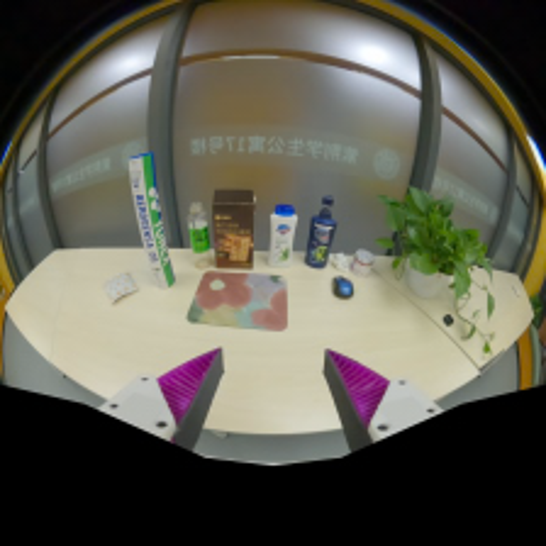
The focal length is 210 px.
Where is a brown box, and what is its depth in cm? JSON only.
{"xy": [235, 230], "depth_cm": 59.0}
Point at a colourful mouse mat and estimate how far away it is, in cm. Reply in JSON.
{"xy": [240, 301], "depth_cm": 56.6}
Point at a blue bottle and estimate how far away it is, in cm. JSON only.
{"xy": [322, 232], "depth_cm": 62.0}
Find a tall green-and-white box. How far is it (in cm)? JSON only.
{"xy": [147, 220], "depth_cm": 44.2}
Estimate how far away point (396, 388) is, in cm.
8.6
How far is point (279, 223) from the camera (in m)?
0.59
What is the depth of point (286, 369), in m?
0.42
